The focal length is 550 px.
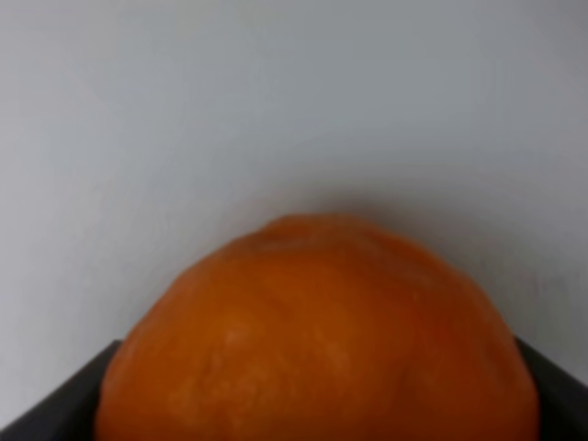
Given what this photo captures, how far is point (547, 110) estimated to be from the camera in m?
0.129

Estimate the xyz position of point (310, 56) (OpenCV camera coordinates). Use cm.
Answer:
(0.4, -3.9, 12.8)

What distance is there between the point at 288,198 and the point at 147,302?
42 millimetres

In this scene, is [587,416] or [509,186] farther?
[509,186]

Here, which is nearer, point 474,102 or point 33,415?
point 33,415

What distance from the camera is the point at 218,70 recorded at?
12.9 cm

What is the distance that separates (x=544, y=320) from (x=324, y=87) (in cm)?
7.5

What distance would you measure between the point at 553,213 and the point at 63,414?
0.112 metres

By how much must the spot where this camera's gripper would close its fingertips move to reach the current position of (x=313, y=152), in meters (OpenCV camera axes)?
(0.000, -0.048, 0.010)

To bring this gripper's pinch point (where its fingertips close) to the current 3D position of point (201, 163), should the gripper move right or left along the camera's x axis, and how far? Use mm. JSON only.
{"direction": "left", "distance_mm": 26}

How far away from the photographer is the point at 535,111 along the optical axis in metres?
0.129

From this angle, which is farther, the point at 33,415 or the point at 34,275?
the point at 34,275

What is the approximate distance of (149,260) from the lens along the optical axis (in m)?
0.132

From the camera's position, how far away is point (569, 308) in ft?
0.434

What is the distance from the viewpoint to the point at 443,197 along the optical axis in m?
0.131

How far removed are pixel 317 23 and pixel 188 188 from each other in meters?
0.048

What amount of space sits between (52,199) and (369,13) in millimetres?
85

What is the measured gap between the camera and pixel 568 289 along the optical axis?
0.132m

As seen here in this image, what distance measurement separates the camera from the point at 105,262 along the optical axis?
13.2 centimetres

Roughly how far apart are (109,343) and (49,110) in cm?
5.6

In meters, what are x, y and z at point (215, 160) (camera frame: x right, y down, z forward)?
(-0.018, -0.015, 0.130)

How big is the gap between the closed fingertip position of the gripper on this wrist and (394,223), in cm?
3.8

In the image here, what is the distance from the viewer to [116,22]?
0.128m

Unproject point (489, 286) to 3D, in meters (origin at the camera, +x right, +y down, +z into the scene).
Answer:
(0.046, 0.015, 0.132)
